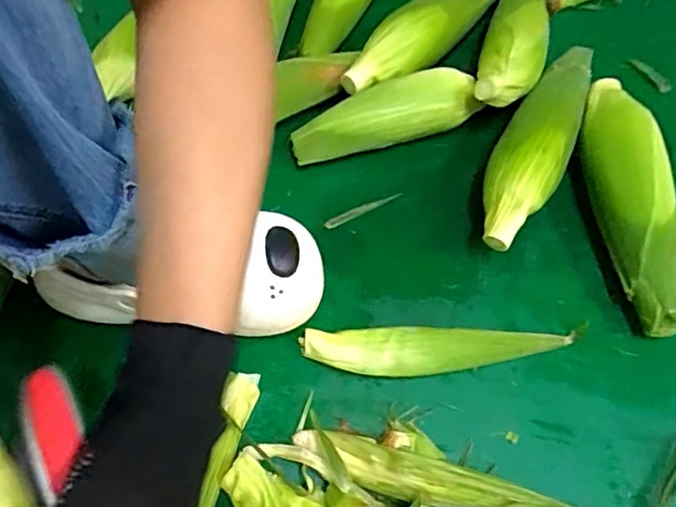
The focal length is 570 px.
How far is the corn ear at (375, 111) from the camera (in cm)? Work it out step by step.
Edge pixels: (290, 141), (473, 91)
Real span ≈ 19.8 cm
Span in the image = √((473 − 290)² + (141 − 91)²) = 190 px
Depth = focal length × real span / span in the image = 570 × 19.8 / 190 = 59.4 cm
